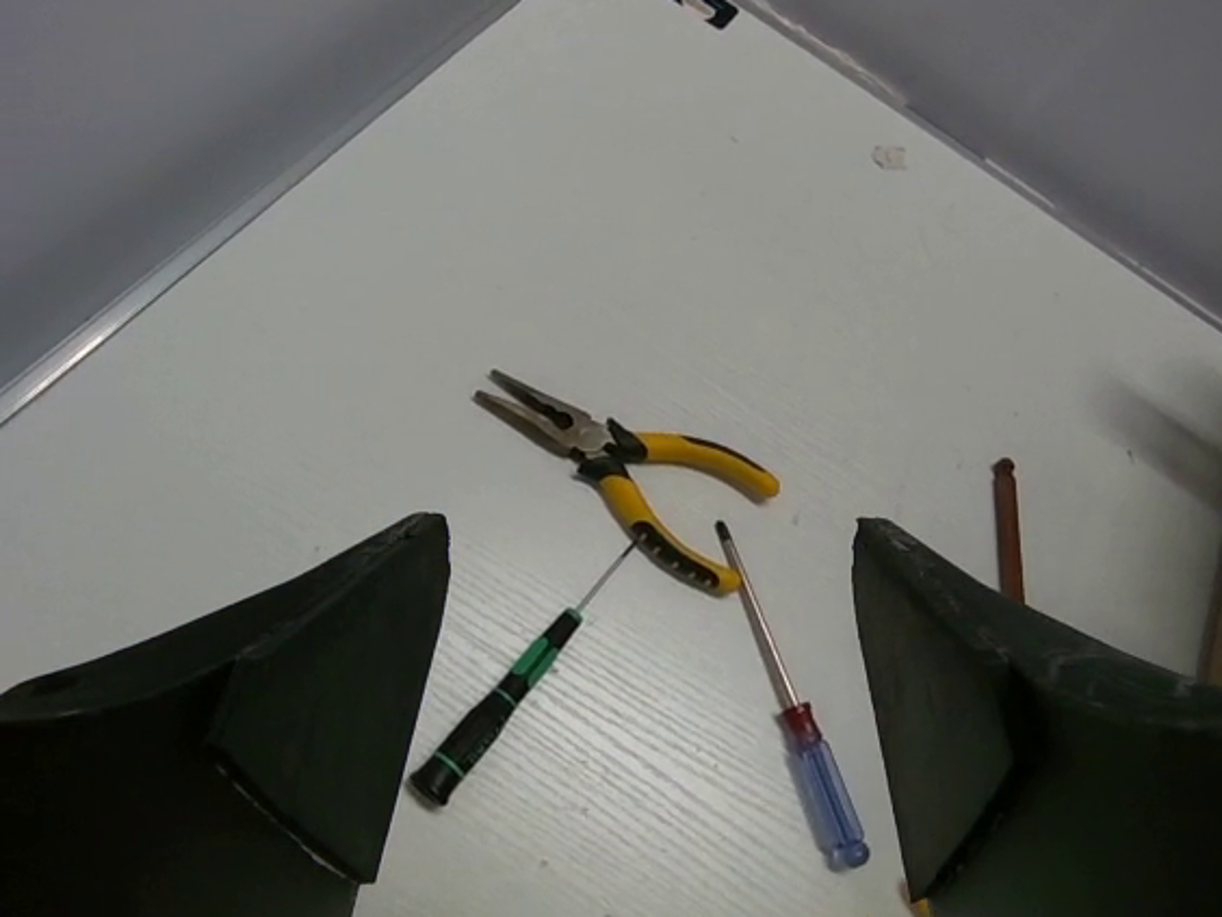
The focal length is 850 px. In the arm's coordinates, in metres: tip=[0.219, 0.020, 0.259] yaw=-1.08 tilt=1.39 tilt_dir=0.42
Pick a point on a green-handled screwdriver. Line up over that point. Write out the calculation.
Green-handled screwdriver: at (503, 696)
Where the gripper would land: (464, 741)
Gap right in the image ≈ 0.015 m
Gap up in the image ≈ 0.019 m
Image right, in the arm's axes = (cos(yaw), sin(yaw)) = (cos(-1.08), sin(-1.08)) = (0.471, -0.882)
Image up, in the arm's axes = (-sin(yaw), cos(yaw)) = (0.882, 0.471)
Move = gap right * image right + gap up * image up = 0.015 * (0.471, -0.882) + 0.019 * (0.882, 0.471) = (0.024, -0.004) m
Target = tip + move = (0.219, 0.020) + (0.024, -0.004) = (0.243, 0.016) m
Length of the move = sqrt(0.024^2 + (-0.004)^2) = 0.024 m
Lined up before moving (within 0.02 m)? 0.024 >= 0.02, so no
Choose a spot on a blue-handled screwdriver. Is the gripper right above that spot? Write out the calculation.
Blue-handled screwdriver: at (820, 790)
Where the gripper would land: (464, 741)
Gap right in the image ≈ 0.161 m
Gap up in the image ≈ -0.012 m
Image right, in the arm's axes = (cos(yaw), sin(yaw)) = (cos(-1.08), sin(-1.08)) = (0.471, -0.882)
Image up, in the arm's axes = (-sin(yaw), cos(yaw)) = (0.882, 0.471)
Move = gap right * image right + gap up * image up = 0.161 * (0.471, -0.882) + (-0.012) * (0.882, 0.471) = (0.065, -0.148) m
Target = tip + move = (0.219, 0.020) + (0.065, -0.148) = (0.284, -0.128) m
Length of the move = sqrt(0.065^2 + (-0.148)^2) = 0.162 m
Lined up (within 0.02 m)? 0.162 >= 0.02, so no
